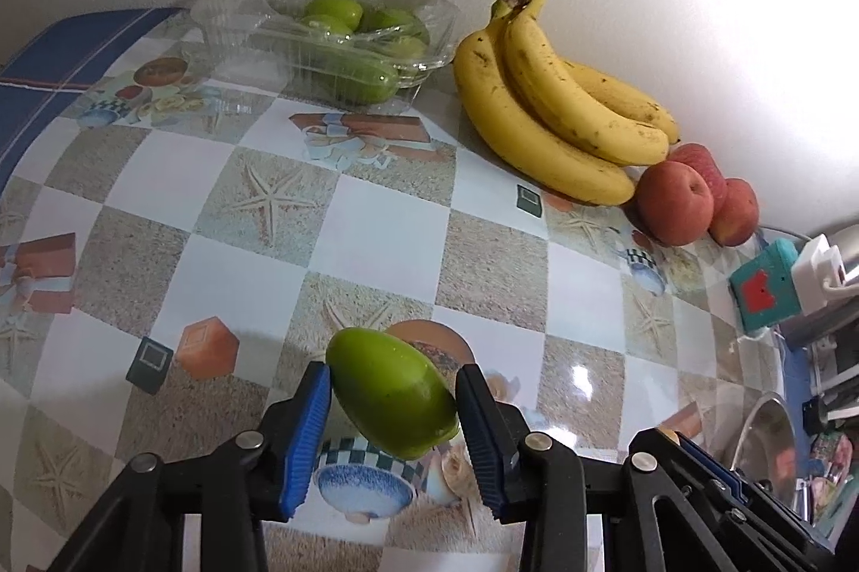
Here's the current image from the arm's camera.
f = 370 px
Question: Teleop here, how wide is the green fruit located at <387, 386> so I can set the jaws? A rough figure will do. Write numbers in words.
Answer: Thirty-four millimetres

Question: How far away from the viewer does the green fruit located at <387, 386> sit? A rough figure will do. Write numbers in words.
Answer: One hundred fourteen millimetres

